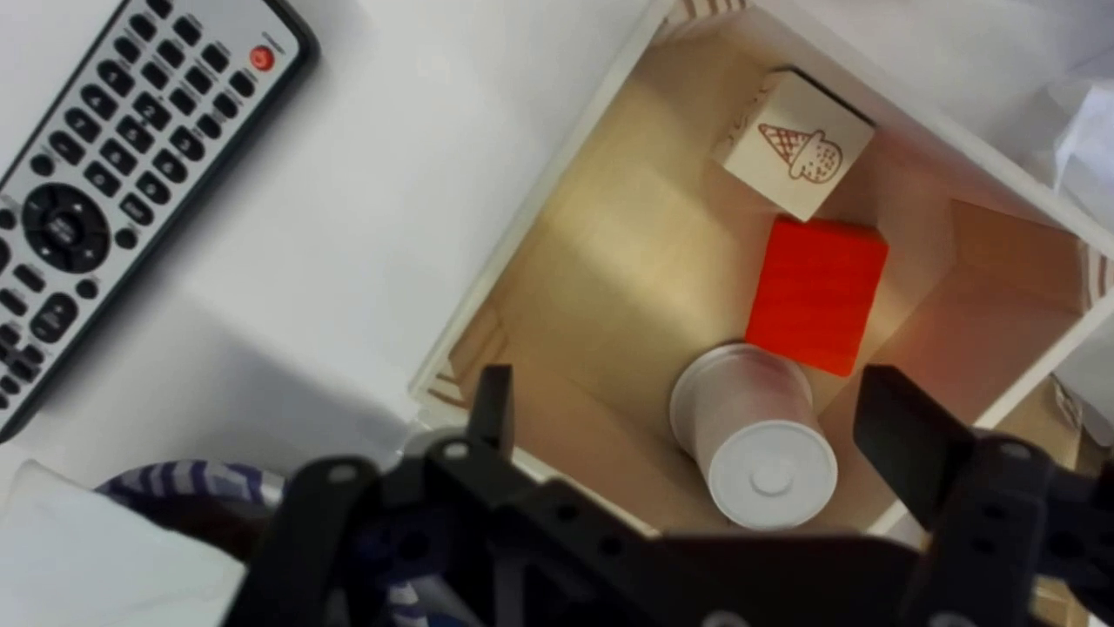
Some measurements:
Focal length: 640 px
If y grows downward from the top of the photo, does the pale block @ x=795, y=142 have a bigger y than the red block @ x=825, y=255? no
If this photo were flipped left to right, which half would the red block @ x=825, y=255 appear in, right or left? left
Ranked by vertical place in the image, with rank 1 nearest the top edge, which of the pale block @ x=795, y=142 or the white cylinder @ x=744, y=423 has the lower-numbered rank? the pale block
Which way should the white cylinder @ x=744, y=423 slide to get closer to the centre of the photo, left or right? left
